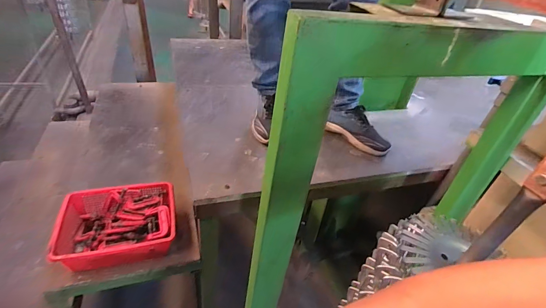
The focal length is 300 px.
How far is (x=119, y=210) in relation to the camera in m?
0.891

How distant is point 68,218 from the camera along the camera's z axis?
85.3cm

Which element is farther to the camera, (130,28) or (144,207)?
(130,28)

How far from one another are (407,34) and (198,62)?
1.201 m

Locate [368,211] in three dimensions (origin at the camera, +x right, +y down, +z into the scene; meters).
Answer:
(0.528, 0.320, 1.665)

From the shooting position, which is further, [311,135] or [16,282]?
[16,282]

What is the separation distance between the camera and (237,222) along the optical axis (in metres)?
1.039

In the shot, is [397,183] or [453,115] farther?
[453,115]

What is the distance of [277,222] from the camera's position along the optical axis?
592mm

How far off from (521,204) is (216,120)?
82.7cm

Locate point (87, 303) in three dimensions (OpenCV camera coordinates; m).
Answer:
(-0.731, 0.586, 1.186)

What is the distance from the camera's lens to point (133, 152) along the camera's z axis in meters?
1.267

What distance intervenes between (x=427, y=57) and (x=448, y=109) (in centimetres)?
102.7

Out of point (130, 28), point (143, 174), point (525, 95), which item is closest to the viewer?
point (525, 95)

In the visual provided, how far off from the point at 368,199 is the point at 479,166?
0.934m

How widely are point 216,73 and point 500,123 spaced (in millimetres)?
1084

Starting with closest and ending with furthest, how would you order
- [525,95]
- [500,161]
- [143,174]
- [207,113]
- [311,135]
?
[311,135] < [525,95] < [500,161] < [207,113] < [143,174]

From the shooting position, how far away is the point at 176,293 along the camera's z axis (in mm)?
1461

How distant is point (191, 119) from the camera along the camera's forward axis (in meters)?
1.004

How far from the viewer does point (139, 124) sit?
1471mm

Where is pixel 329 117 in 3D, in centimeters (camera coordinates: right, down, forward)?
(18.6, -11.8, 98.5)

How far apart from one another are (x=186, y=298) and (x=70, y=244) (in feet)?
2.730

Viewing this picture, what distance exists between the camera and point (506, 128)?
2.141ft
